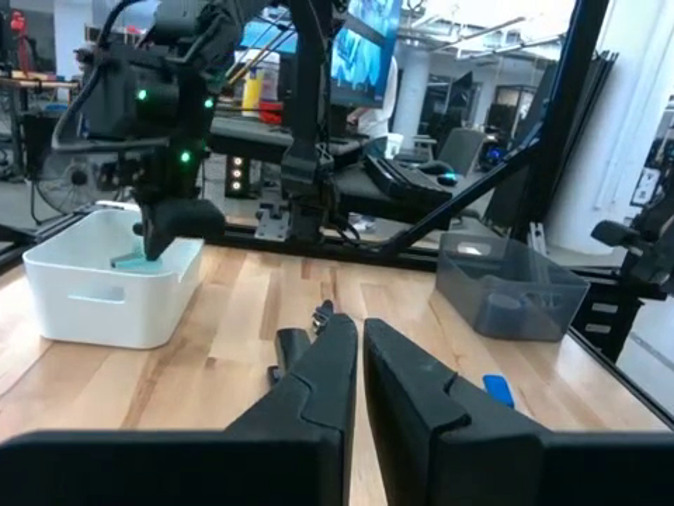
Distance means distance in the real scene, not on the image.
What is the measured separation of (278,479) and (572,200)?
4.463 m

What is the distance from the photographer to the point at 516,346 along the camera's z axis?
0.576 m

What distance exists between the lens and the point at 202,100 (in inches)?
16.22

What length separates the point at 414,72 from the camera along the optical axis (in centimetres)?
393.0

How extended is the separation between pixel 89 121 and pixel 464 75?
4.079m

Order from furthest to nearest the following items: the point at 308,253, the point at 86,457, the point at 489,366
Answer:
the point at 308,253
the point at 489,366
the point at 86,457

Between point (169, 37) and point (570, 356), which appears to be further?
point (570, 356)

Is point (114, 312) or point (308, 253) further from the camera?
point (308, 253)

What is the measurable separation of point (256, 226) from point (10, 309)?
0.382m

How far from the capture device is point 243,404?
387mm

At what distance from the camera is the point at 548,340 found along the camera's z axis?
60.4 cm

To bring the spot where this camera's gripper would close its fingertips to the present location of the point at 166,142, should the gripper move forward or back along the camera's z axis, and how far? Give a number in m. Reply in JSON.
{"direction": "forward", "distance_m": 0.291}

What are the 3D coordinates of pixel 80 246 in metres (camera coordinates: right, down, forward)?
(-0.282, -0.007, 0.487)

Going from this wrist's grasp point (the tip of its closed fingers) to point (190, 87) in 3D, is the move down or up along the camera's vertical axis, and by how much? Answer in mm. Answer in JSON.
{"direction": "up", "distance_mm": 168}

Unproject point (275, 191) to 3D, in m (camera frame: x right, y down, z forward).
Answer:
(-0.104, -0.103, 0.770)

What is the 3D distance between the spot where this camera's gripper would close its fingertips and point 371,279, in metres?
0.578

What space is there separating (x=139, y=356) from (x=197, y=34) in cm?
29.8

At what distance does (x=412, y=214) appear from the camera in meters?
0.902

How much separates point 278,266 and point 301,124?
0.211 m

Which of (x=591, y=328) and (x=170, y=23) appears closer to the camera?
(x=170, y=23)

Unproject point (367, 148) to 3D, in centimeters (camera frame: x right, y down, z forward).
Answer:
(6.9, -24.2, 105.8)

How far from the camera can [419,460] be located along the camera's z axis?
0.066 meters

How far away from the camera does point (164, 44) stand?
38.5 cm

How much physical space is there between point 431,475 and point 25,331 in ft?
1.567

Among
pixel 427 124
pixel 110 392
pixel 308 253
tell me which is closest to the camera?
pixel 110 392

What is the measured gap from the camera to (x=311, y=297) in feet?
1.961

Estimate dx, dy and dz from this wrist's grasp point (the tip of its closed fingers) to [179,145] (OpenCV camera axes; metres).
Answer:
(-0.150, -0.118, 0.300)
